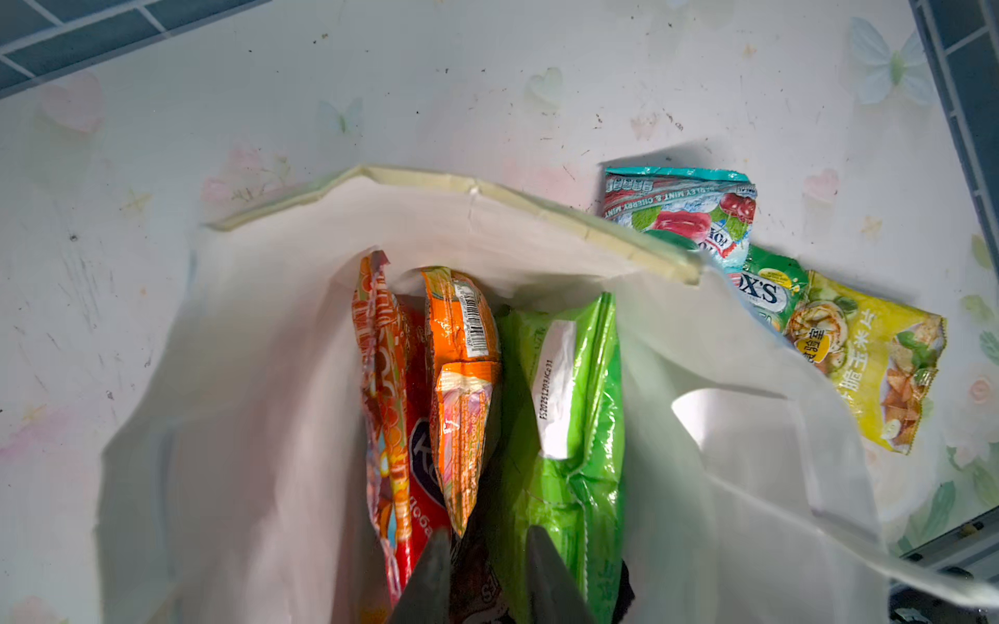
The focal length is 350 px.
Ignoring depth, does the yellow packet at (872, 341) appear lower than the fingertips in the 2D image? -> No.
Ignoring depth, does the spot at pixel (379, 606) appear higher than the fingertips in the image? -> No.
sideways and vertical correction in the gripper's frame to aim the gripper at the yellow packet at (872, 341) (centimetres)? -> It's 35.5 cm right and 6.2 cm down in the gripper's frame.
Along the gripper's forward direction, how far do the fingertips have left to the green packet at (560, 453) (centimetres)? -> Still 3.5 cm.
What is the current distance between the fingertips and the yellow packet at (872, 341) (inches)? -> It's 16.7 in.
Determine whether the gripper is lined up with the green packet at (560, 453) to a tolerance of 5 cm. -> Yes.
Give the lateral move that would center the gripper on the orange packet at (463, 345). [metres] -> My estimate is 0.010 m left.
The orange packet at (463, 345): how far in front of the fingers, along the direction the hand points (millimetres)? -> Approx. 61 mm.
